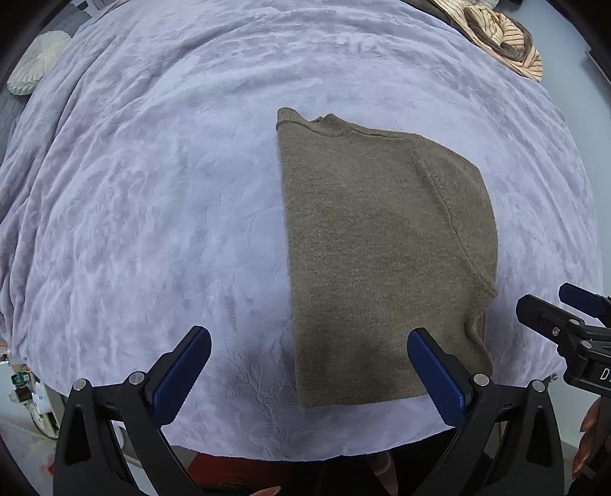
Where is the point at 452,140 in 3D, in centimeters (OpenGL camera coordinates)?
(20.6, 16.4, -25.5)

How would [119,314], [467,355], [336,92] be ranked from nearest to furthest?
[467,355]
[119,314]
[336,92]

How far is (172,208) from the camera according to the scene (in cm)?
24.7

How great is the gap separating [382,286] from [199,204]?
0.216 meters

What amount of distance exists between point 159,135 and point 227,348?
31.1cm

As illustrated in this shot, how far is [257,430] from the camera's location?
0.675 feet

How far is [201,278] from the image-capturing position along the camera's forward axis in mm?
235

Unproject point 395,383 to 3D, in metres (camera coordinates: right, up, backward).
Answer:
(0.086, -0.122, -0.193)

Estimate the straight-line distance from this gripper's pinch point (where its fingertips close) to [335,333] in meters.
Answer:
0.081

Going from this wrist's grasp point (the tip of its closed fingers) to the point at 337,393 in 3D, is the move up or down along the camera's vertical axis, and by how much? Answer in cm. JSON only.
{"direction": "down", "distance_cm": 9.2}

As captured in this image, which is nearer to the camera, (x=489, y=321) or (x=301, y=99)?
(x=489, y=321)

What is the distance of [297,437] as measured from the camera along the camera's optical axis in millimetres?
205

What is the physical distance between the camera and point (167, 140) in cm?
26.2

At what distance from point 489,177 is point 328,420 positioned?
375 mm

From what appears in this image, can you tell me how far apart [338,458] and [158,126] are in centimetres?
52.0

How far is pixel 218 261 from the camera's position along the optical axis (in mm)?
237

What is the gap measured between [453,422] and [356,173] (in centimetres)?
22.8

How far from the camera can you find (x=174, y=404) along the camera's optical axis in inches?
2.56

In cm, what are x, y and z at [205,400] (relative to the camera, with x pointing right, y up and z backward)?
(-11.5, -16.2, -21.2)

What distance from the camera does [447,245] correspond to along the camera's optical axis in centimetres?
20.1

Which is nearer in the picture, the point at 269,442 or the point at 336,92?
the point at 269,442

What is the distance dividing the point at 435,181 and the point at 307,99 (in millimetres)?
194

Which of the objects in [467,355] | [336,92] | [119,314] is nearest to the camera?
[467,355]

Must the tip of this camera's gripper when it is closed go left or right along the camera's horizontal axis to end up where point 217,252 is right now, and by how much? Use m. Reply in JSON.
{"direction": "left", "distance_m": 0.095}

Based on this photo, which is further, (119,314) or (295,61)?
(295,61)

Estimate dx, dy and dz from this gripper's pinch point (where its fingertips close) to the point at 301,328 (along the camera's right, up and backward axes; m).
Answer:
(-0.005, -0.029, -0.073)

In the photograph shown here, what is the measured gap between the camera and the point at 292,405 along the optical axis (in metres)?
0.211
